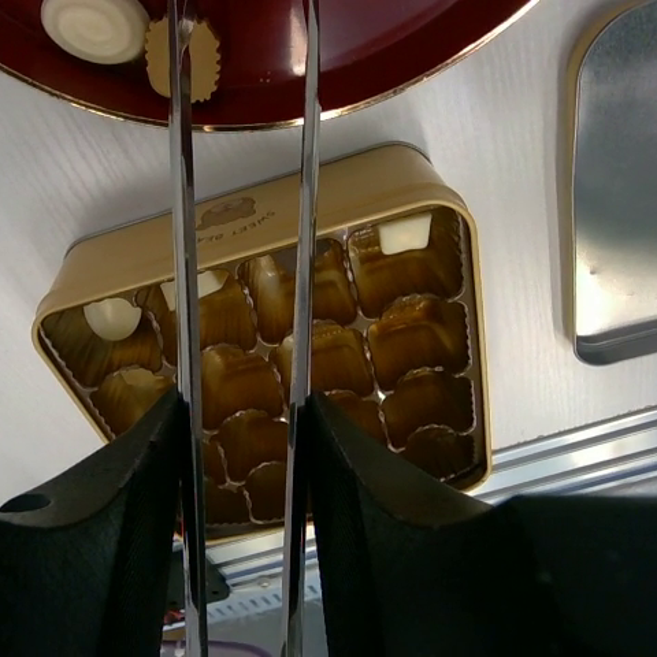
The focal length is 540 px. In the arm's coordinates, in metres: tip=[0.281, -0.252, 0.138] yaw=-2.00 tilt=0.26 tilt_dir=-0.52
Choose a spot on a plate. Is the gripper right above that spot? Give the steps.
Plate: at (383, 47)
Where the gripper would land: (240, 273)
Gap right in the image ≈ 0.056 m
Gap up in the image ≈ 0.073 m
Image right, in the arm's axes = (cos(yaw), sin(yaw)) = (cos(-2.00), sin(-2.00)) = (-0.416, -0.909)
Image up, in the arm's axes = (-sin(yaw), cos(yaw)) = (0.909, -0.416)
Move = gap right × image right + gap up × image up = 0.056 × (-0.416, -0.909) + 0.073 × (0.909, -0.416) = (0.043, -0.081) m
New position = tip + move = (0.281, -0.252) + (0.043, -0.081) = (0.324, -0.333) m
Distance to move = √(0.043² + (-0.081)²) = 0.092 m
Lined up (within 0.02 m)? 0.092 ≥ 0.02, so no
